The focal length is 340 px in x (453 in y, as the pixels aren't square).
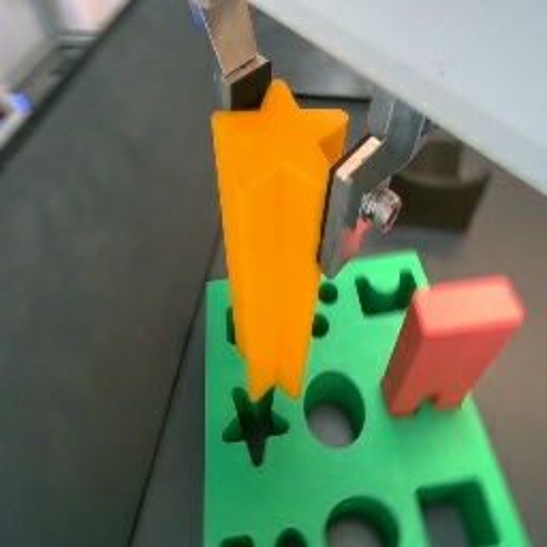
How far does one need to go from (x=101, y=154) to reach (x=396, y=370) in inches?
13.09

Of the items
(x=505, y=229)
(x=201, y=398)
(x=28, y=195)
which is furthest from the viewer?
(x=505, y=229)

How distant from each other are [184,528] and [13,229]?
0.805ft

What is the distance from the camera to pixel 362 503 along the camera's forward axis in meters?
0.267

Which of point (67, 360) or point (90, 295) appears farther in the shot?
point (90, 295)

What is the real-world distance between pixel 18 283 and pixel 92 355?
0.246 feet

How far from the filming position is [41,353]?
27.6cm

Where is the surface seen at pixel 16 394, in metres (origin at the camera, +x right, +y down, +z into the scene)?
(-0.195, 0.069, 0.257)

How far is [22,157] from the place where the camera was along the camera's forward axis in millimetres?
302

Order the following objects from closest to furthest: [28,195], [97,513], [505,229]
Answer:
[97,513], [28,195], [505,229]

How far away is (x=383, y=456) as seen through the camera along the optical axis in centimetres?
26.9

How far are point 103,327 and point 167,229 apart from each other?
0.389 feet

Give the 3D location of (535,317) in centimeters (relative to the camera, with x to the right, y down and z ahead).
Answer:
(30.4, 3.5, 37.5)

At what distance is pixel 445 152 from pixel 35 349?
0.524m

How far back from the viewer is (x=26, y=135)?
0.313 meters

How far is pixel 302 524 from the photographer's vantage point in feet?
0.818

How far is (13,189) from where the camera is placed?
0.953 ft

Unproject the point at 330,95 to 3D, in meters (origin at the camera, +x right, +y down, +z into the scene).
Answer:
(0.113, -0.243, 0.597)

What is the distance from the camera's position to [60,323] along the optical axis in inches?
11.48

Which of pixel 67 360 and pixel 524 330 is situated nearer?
pixel 67 360

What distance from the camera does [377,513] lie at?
0.270 metres

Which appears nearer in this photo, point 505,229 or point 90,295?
point 90,295

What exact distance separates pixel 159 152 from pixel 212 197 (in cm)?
8.3
